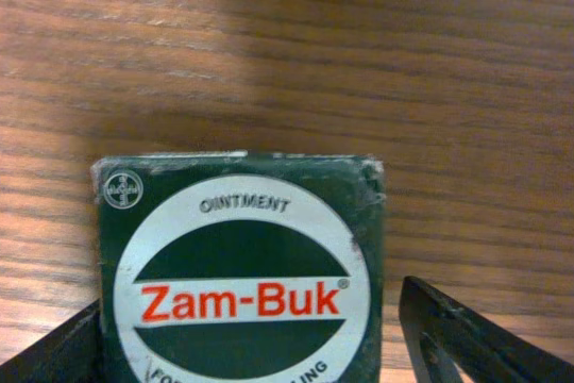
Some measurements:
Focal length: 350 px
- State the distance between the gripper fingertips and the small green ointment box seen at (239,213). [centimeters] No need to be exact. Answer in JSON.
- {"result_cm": 4}
